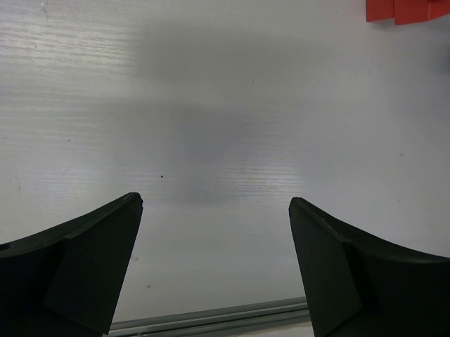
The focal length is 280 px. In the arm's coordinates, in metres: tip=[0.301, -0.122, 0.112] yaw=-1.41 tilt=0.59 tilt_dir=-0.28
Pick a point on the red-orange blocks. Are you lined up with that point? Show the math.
Red-orange blocks: pixel (404, 10)
Going straight down, the gripper lands at: (186, 151)
Gap right in the picture ≈ 0.164 m
Gap up in the picture ≈ 0.110 m
Picture right, in the arm's axes = (cos(yaw), sin(yaw)) = (cos(-1.41), sin(-1.41)) = (0.160, -0.987)
Picture up, in the arm's axes = (-sin(yaw), cos(yaw)) = (0.987, 0.160)
Move = gap right × picture right + gap up × picture up = 0.164 × (0.160, -0.987) + 0.110 × (0.987, 0.160) = (0.135, -0.144) m
Goal = tip + move = (0.301, -0.122) + (0.135, -0.144) = (0.436, -0.266) m
Distance to move = √(0.135² + (-0.144)²) = 0.197 m
Lined up (within 0.02 m)? 0.197 ≥ 0.02, so no
